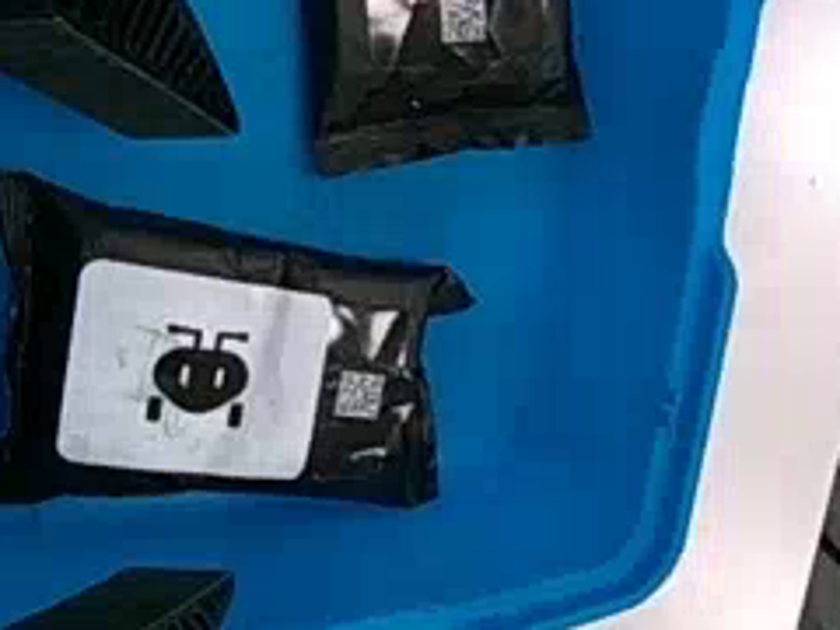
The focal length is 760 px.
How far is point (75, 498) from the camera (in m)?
0.22
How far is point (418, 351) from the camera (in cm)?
24.4
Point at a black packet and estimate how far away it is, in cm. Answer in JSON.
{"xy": [211, 365], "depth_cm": 21.2}
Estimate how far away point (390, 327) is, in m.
0.23
